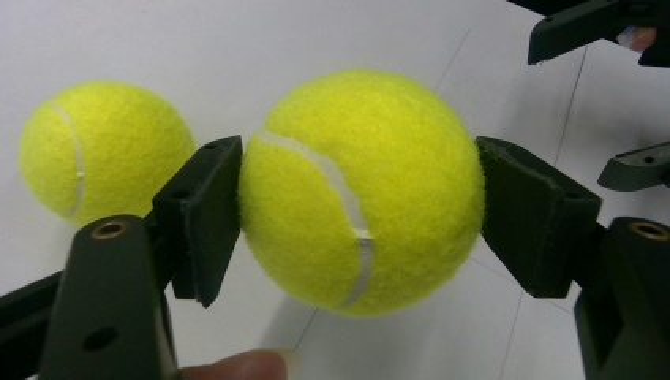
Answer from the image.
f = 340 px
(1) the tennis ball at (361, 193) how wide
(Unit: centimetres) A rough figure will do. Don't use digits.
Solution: five centimetres
